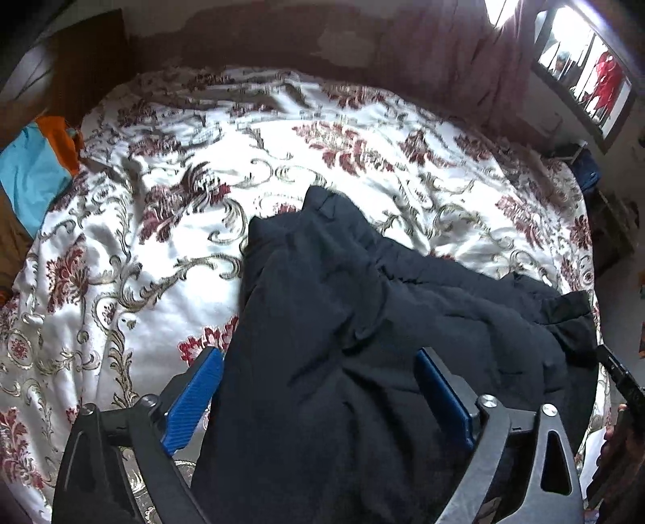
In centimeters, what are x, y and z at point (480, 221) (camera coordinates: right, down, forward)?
(30.3, -11.1, 38.5)

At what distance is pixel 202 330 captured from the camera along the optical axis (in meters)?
0.20

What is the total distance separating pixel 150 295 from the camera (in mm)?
212

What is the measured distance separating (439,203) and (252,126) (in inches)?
14.62

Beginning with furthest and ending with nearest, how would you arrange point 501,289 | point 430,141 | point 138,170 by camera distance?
point 430,141 → point 138,170 → point 501,289

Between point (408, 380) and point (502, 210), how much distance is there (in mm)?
441

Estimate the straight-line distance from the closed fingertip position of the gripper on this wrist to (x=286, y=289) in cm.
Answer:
3.7

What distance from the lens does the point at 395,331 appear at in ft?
0.53

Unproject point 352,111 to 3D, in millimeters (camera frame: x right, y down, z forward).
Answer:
(92, -462, 559)

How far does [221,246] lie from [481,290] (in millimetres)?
274

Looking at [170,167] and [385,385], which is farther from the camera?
[170,167]

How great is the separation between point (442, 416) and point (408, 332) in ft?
0.29

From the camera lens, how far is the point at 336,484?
0.356ft

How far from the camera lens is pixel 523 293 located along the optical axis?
10.45 inches

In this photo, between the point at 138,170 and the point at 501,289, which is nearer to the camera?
the point at 501,289

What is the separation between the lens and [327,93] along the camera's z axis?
0.56 meters

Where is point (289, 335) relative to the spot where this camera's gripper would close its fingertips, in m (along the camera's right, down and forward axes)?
(-0.015, -0.005, 0.000)

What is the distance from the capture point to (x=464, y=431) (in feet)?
0.19

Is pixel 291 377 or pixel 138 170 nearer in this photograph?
pixel 291 377

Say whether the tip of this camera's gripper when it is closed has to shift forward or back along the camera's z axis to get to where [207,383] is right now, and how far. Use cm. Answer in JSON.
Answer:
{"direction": "back", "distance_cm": 3.7}

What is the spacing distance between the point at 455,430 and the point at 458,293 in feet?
0.49

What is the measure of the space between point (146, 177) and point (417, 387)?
0.50 metres

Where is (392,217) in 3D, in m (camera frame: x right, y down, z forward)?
(0.118, -0.100, 0.374)

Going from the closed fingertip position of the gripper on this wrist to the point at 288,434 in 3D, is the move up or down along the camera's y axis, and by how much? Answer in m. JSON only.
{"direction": "down", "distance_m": 0.045}

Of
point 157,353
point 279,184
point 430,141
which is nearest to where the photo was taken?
point 157,353

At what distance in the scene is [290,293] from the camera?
0.14 meters

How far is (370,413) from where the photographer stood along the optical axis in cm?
13.5
